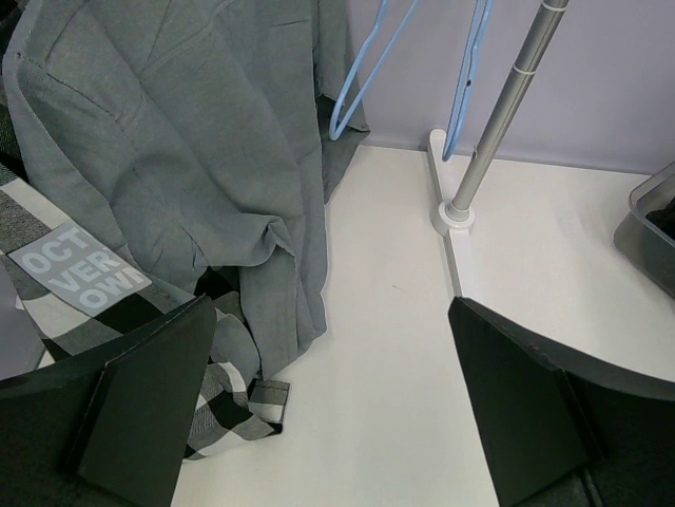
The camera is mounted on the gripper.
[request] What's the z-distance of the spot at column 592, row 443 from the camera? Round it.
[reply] Depth: 0.07 metres.
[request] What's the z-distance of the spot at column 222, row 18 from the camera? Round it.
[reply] Depth: 0.32 metres.
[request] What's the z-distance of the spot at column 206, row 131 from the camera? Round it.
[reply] Depth: 0.35 metres.
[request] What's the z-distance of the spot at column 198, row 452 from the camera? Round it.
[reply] Depth: 0.39 metres.
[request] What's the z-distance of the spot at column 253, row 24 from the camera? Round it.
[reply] Depth: 0.37 metres.
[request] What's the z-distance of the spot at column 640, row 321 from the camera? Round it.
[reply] Depth: 0.56 metres.
